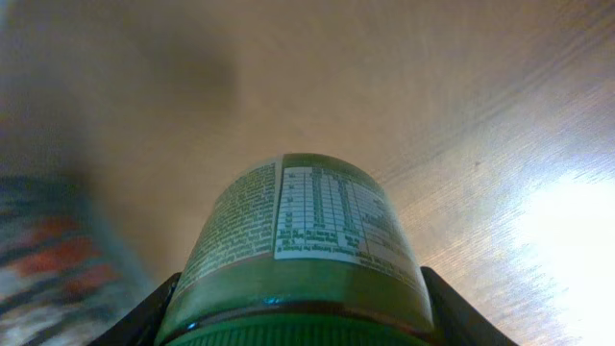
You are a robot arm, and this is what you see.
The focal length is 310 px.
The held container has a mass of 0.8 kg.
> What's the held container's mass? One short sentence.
The held container's mass is 0.8 kg.
> From this vantage point, how far off is the green jar at (299, 231)?
0.065 m
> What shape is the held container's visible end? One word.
Rounded
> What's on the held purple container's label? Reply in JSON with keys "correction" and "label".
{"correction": "the held container is green, not purple", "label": "a printed table with small text"}
> If I drew a straight line from pixel (435, 14) to the green jar at (299, 231), how long would it be?
0.192 m
> How far from the camera would you say pixel (191, 198) is?
0.285 m
> What's farther from the viewpoint: pixel (435, 14) or pixel (383, 149)?
pixel (383, 149)
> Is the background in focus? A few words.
No, it's blurry.
